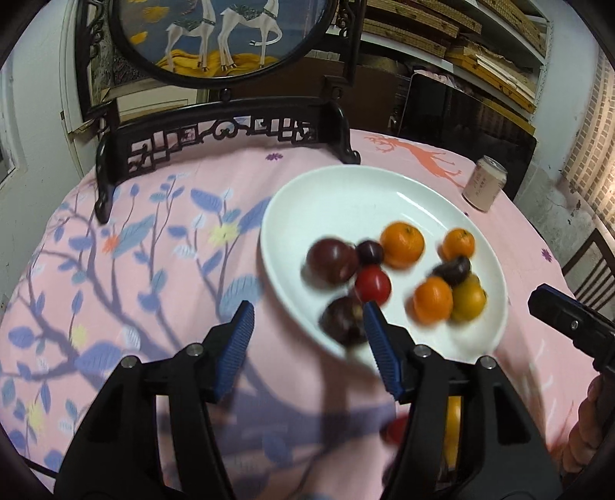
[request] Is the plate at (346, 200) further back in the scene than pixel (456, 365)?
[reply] Yep
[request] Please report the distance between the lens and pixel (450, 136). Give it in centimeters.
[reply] 92.4
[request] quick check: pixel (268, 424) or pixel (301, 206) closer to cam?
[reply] pixel (268, 424)
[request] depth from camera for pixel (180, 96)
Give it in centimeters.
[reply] 78.2
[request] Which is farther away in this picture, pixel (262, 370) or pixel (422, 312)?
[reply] pixel (422, 312)
